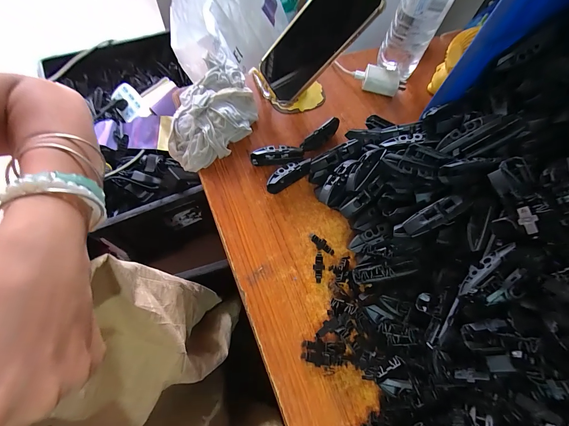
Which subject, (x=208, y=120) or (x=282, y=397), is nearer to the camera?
(x=282, y=397)

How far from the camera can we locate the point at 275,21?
2.439 ft

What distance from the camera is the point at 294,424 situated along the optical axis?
273 mm

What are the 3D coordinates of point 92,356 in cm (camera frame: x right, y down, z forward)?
(-11.1, 8.3, 16.5)

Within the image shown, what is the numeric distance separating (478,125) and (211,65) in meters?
0.355

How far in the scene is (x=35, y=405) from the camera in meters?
0.134

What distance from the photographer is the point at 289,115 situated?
428mm

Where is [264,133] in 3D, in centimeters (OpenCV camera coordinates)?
(-2.9, -11.5, 40.9)

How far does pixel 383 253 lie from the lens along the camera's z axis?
1.053ft

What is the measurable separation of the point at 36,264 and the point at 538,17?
48.7 centimetres

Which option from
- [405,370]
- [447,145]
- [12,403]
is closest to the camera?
[12,403]

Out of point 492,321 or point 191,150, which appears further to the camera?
point 191,150

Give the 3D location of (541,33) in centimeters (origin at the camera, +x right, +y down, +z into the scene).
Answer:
(28.0, -19.6, 31.1)

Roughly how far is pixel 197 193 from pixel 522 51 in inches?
24.34

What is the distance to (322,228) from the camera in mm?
361

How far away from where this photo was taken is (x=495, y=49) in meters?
0.316

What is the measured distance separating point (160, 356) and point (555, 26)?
55.2cm

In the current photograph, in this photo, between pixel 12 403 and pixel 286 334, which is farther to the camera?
pixel 286 334

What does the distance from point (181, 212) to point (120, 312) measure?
50.6cm

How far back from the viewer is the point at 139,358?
11.79 inches

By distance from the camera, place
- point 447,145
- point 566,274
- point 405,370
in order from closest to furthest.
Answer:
point 566,274
point 405,370
point 447,145

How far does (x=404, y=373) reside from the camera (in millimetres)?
278
